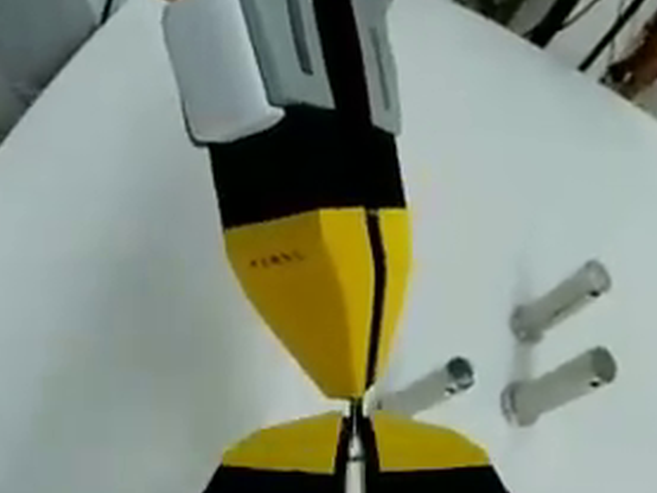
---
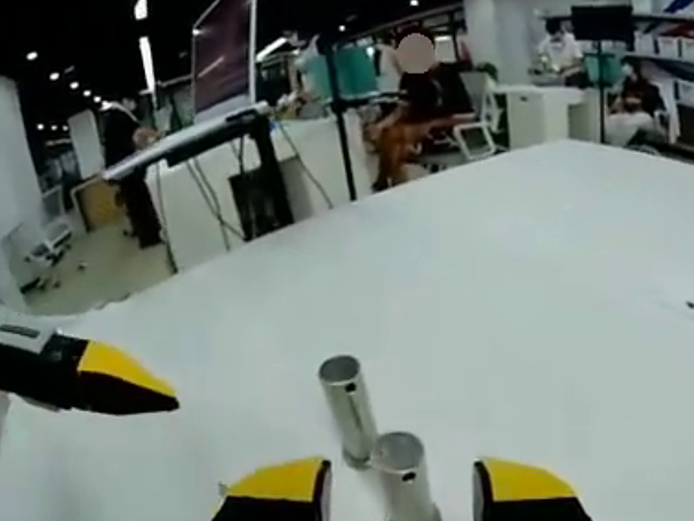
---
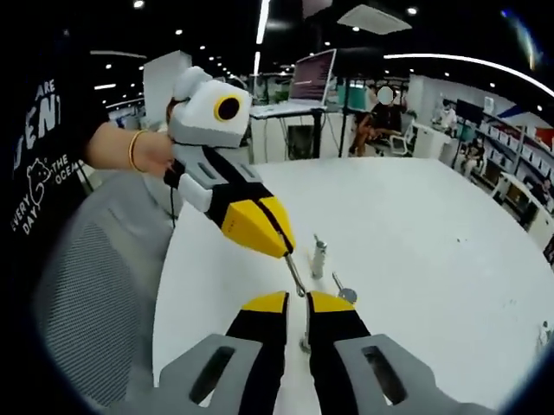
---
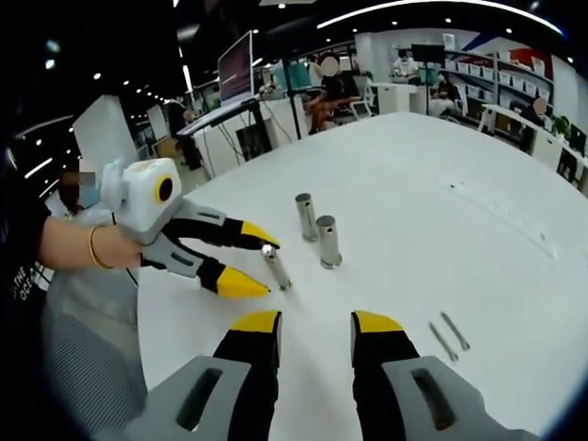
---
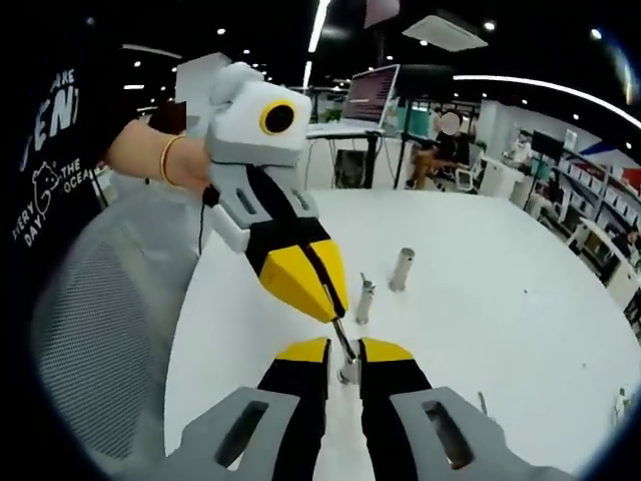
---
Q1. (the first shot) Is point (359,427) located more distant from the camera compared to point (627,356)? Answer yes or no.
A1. no

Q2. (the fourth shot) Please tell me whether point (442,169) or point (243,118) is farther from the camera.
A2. point (243,118)

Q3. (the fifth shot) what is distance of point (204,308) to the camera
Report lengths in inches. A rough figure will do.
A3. 9 inches

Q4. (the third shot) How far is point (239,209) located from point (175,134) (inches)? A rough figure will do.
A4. 4 inches

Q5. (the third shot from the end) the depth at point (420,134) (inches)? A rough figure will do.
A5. 100 inches

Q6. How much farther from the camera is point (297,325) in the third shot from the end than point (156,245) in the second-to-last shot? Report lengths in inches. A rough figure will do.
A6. 1 inch

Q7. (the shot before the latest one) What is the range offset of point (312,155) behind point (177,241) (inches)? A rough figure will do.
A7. 13 inches

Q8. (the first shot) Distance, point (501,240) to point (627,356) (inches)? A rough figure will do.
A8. 5 inches

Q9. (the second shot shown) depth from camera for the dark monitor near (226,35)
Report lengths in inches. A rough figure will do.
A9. 23 inches

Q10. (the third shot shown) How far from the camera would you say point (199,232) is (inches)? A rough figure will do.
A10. 13 inches

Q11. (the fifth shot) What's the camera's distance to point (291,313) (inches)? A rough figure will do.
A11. 10 inches

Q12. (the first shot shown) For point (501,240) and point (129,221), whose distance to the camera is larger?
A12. point (501,240)

